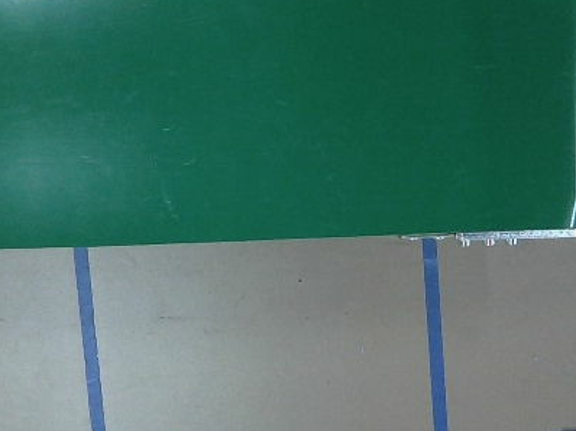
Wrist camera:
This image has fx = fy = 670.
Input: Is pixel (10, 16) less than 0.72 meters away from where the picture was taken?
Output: yes
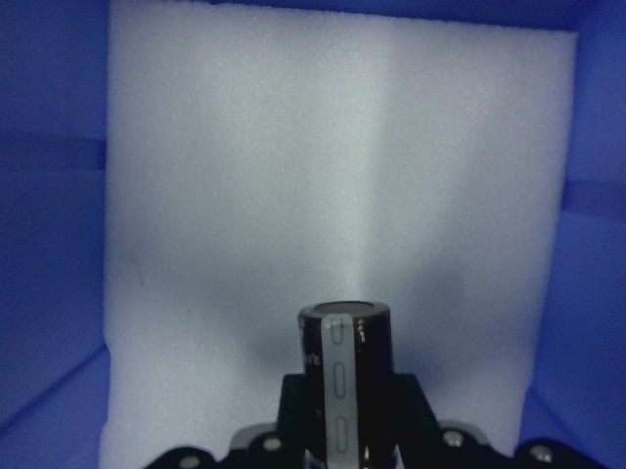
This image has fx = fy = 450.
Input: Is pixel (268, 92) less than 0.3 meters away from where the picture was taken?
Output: yes
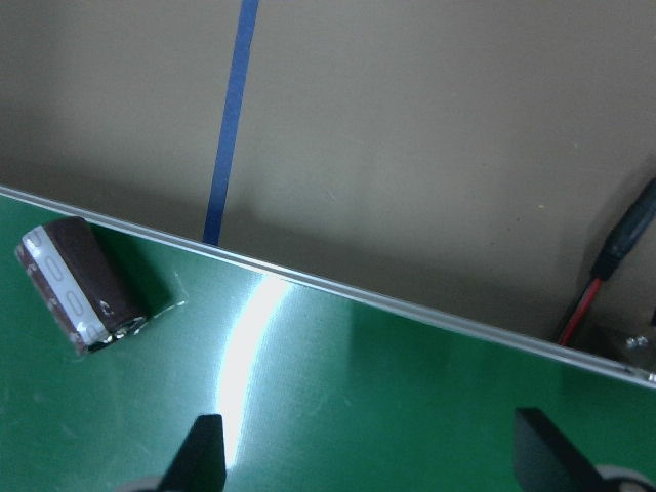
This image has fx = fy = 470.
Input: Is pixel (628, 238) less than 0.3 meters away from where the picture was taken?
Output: yes
